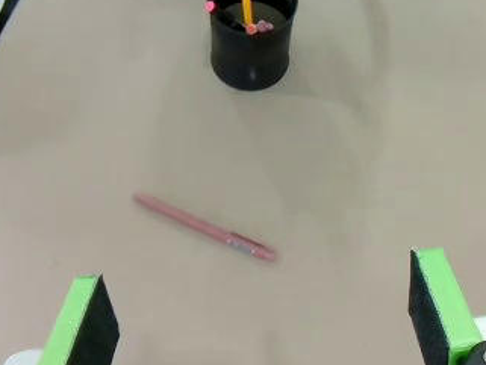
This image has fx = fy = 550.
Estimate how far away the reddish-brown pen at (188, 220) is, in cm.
50.7
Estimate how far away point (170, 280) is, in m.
0.473
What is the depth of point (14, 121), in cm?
53.7
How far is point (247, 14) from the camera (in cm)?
49.3
